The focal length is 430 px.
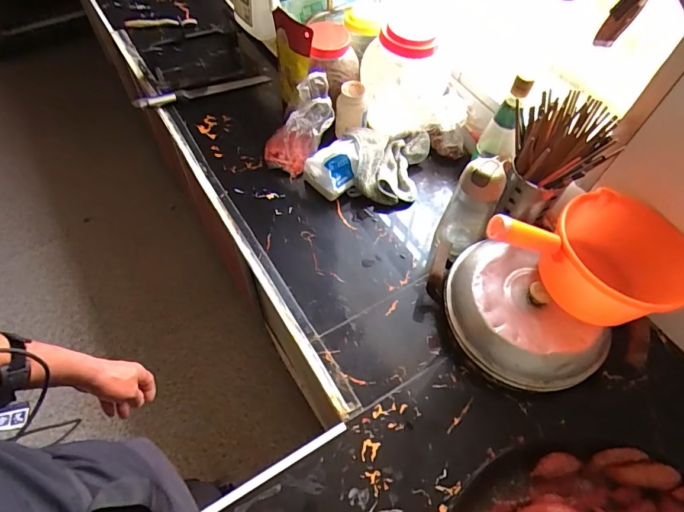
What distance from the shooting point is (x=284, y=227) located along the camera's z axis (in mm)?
825

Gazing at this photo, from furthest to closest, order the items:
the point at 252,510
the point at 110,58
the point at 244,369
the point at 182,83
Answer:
the point at 110,58
the point at 244,369
the point at 182,83
the point at 252,510

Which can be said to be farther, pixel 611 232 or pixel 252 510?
pixel 611 232

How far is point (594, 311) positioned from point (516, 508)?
0.966ft

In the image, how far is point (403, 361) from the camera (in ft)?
2.283

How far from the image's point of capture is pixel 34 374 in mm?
506

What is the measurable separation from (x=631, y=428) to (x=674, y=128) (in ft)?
1.450

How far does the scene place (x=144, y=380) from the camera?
2.211 ft

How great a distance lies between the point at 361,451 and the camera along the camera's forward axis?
618 mm

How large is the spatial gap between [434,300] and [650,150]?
0.393 m

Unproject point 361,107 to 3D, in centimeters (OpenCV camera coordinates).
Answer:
(3.8, -29.6, 86.2)

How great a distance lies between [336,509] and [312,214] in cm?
51.0

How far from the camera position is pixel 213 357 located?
1420 mm

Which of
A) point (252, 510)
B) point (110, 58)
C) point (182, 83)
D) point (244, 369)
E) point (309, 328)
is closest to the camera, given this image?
point (252, 510)

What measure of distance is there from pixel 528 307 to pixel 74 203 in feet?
5.812

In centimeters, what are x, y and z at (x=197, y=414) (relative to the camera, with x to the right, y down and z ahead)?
(-44.5, 48.9, 132.7)

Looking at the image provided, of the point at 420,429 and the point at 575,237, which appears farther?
the point at 575,237

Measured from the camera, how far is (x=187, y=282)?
5.103 ft

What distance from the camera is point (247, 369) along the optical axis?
1405mm

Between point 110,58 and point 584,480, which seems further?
point 110,58

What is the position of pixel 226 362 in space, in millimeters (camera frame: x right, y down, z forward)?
(-378, 349, 1416)

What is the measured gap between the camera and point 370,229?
2.739 ft

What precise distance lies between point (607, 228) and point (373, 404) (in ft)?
1.524
